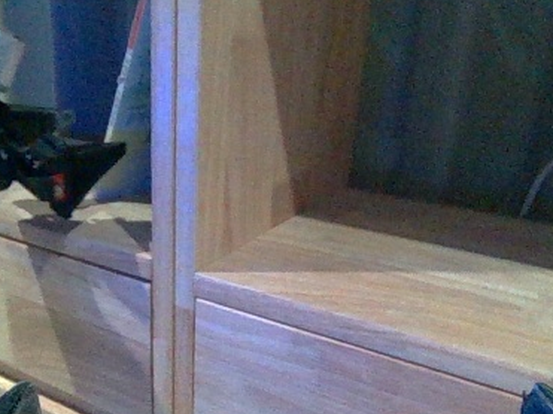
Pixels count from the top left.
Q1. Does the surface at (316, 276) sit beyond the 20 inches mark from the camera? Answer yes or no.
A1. No

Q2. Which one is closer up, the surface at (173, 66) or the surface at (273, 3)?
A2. surface at (173, 66)

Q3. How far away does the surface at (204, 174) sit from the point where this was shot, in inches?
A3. 16.0

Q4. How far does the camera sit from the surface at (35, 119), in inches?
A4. 17.5

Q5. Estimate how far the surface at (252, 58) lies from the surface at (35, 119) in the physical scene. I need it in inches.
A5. 6.7

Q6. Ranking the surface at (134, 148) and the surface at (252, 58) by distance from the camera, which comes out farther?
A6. surface at (134, 148)

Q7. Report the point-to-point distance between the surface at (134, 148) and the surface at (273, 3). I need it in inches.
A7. 7.0

